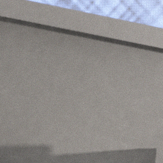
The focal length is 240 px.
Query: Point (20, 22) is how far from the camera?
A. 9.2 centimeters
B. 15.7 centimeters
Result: A
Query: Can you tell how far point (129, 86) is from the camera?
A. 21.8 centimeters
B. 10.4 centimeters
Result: B
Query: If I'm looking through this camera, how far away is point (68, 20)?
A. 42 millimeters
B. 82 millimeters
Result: B
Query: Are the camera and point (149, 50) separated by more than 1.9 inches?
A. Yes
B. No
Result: A
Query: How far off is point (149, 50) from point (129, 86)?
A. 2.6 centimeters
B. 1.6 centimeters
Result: B
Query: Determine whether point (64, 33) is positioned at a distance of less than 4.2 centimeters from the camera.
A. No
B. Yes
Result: A
